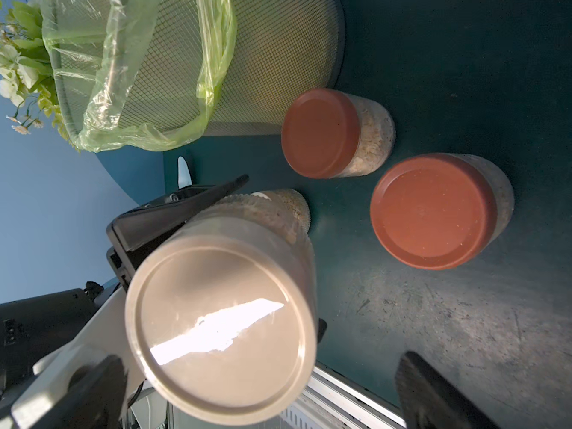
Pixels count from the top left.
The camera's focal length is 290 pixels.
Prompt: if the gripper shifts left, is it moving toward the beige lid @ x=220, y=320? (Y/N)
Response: Y

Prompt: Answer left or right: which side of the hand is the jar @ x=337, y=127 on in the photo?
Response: right

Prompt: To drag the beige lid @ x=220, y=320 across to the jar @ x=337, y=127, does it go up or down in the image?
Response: up

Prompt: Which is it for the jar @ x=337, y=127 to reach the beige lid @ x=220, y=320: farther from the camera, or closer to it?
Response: closer

